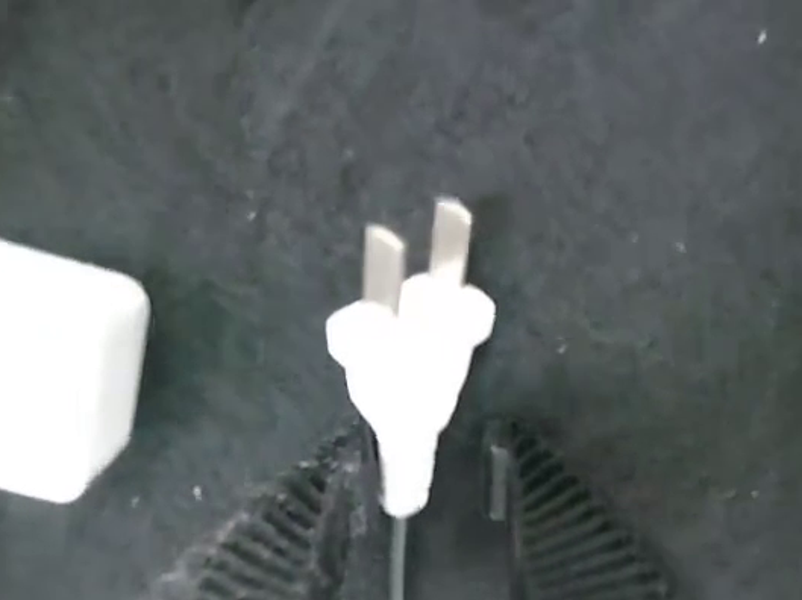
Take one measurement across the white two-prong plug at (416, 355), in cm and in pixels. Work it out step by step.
Actual size ≈ 2.4 cm
Endpoints: (326, 321), (466, 374)
Size in pixels = sqrt((466 - 326)^2 + (374 - 321)^2) = 150 px
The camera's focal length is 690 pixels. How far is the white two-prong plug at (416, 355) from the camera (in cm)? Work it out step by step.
Distance from the camera = focal length * actual size / size in pixels = 690 * 2.4 / 150 = 11.0 cm
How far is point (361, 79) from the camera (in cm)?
9.7
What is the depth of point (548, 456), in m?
0.111
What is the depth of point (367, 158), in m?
0.101
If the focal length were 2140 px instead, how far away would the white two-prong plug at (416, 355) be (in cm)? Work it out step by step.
Distance from the camera = focal length * actual size / size in pixels = 2140 * 2.4 / 150 = 34.2 cm
